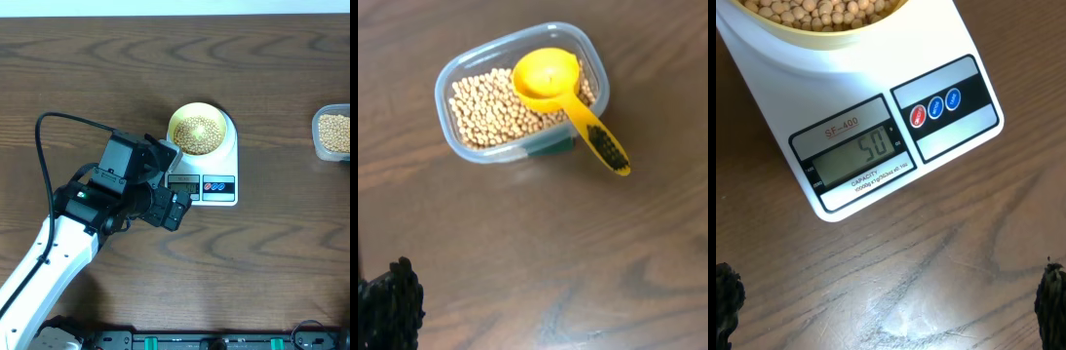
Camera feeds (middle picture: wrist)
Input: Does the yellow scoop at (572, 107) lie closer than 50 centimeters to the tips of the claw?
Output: Yes.
